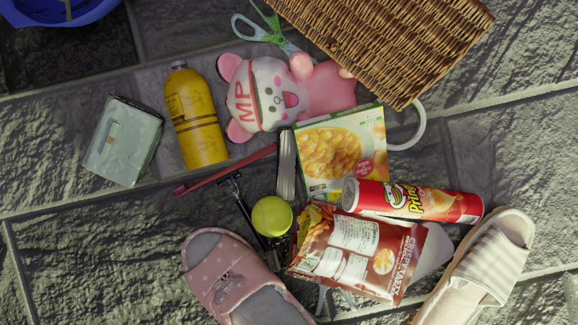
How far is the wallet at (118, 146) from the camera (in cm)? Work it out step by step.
Edges: (140, 103), (109, 180)
Physical size across the view ≈ 13.2 cm
Size in pixels = √((140 − 109)² + (180 − 103)²) = 83 px
Focal length ≈ 410 px
Depth = focal length × physical size ÷ size in pixels = 410 × 13.2 ÷ 83 = 65.2 cm
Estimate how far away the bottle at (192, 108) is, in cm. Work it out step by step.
Edges: (177, 60), (208, 165)
Physical size across the view ≈ 17.0 cm
Size in pixels = √((208 − 177)² + (165 − 60)²) = 109 px
Depth = focal length × physical size ÷ size in pixels = 410 × 17.0 ÷ 109 = 63.9 cm
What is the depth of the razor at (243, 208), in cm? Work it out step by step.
Edges: (217, 179), (267, 249)
Physical size across the view ≈ 13.9 cm
Size in pixels = √((267 − 217)² + (249 − 179)²) = 86 px
Depth = focal length × physical size ÷ size in pixels = 410 × 13.9 ÷ 86 = 66.3 cm
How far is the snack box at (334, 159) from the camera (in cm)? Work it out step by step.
Edges: (298, 163), (386, 140)
Physical size across the view ≈ 13.8 cm
Size in pixels = √((386 − 298)² + (163 − 140)²) = 91 px
Depth = focal length × physical size ÷ size in pixels = 410 × 13.8 ÷ 91 = 62.2 cm
